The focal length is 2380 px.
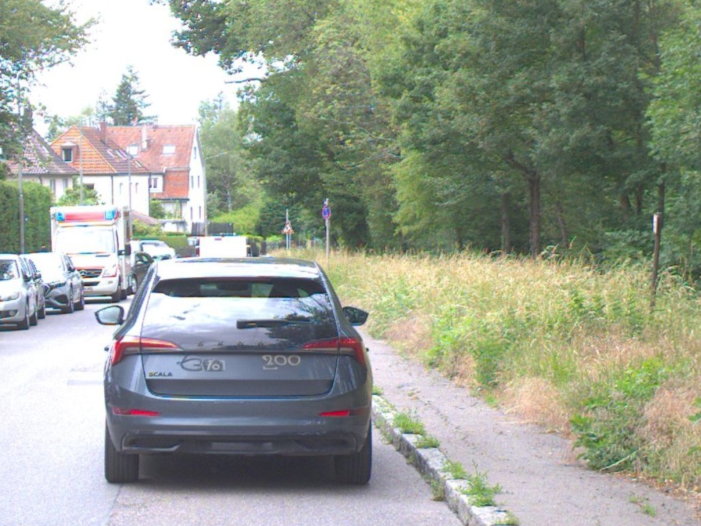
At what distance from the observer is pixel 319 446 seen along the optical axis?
46.2 feet

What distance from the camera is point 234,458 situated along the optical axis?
14256 mm

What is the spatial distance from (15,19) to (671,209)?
1341 cm

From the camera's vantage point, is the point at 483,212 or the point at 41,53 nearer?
the point at 41,53

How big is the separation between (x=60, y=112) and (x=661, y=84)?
19846 millimetres

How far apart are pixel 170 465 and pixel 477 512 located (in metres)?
1.93

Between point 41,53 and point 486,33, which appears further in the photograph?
point 41,53

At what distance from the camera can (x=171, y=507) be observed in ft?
46.8

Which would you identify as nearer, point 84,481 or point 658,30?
point 84,481

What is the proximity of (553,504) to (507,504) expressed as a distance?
0.42m

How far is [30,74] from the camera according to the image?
181 ft

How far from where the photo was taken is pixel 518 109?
42.8 metres

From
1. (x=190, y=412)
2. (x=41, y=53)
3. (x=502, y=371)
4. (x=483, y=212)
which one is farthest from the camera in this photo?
(x=483, y=212)

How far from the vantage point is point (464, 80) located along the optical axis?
51.8m

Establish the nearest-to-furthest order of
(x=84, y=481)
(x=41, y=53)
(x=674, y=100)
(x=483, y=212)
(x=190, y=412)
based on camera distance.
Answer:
1. (x=190, y=412)
2. (x=84, y=481)
3. (x=674, y=100)
4. (x=41, y=53)
5. (x=483, y=212)

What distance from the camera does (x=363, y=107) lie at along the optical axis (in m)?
76.4

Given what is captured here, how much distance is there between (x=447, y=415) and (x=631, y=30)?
72.9ft

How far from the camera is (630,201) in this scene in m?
46.5

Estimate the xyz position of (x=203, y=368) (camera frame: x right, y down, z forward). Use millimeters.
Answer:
(-876, 627, 14182)

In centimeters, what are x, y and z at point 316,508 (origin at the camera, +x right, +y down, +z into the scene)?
(-20, 146, 1418)

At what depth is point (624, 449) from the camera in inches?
599

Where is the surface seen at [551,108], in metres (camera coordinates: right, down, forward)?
(3.59, -2.74, 42.74)

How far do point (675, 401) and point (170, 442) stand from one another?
10.8 ft
